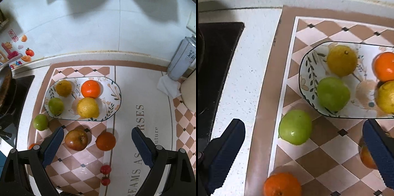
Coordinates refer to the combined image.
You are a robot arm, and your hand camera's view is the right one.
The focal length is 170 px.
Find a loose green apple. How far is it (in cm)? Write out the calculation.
Position in the image: (295, 127)
Endpoints: (280, 121), (311, 132)
Apparent size = sqrt((311 - 280)**2 + (132 - 121)**2) = 33 px
Actual size ~ 5.4 cm
Depth = focal length * actual size / apparent size = 170 * 5.4 / 33 = 27.8 cm
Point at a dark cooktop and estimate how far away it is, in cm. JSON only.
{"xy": [218, 57], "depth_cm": 37.2}
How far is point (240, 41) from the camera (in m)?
0.396
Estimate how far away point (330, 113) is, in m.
0.290
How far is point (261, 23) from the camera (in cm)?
41.7
